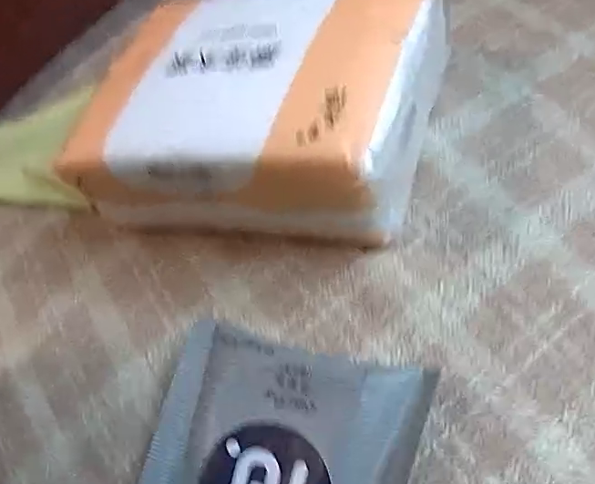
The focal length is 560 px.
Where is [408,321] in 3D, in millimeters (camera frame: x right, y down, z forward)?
(28, 20, 139)

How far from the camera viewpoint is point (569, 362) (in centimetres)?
12.0

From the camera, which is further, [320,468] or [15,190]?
[15,190]

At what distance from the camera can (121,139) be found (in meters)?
0.157

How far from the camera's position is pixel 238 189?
0.149 m

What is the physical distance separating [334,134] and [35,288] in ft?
0.429

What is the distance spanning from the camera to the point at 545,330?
0.126 meters

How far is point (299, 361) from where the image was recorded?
144mm

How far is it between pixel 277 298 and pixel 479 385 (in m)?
0.060

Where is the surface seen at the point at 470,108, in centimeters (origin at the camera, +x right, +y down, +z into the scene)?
(5.2, -4.4, 16.9)

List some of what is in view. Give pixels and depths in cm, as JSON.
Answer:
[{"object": "grey sachet", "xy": [275, 468], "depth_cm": 12.3}]

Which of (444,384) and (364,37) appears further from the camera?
(364,37)

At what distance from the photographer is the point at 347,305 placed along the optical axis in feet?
0.482

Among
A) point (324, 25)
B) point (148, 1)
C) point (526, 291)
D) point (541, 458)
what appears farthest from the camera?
point (148, 1)

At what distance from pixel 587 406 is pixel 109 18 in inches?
11.63

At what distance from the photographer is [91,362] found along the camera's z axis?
0.554 ft

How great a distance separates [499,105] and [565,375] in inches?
3.52

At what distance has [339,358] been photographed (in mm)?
140
